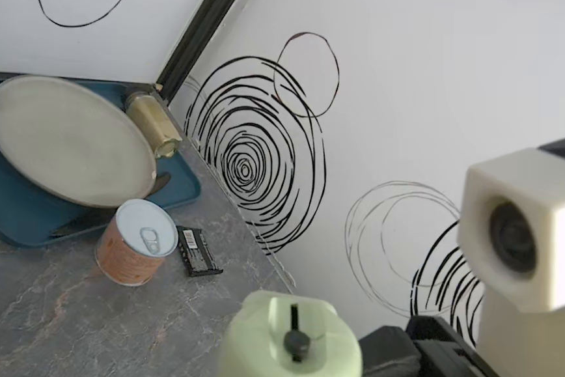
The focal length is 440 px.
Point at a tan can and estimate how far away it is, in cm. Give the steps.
Pixel: (138, 238)
Opposite edges: (107, 275), (163, 209)
Span in pixels = sqrt((163 - 107)^2 + (275 - 209)^2) = 87 px
Physical span: about 9.5 cm
Distance from the camera = focal length * physical span / span in pixels = 440 * 9.5 / 87 = 48.0 cm
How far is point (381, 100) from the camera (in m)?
0.63
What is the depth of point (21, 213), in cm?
47.3
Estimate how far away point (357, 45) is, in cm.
63.3
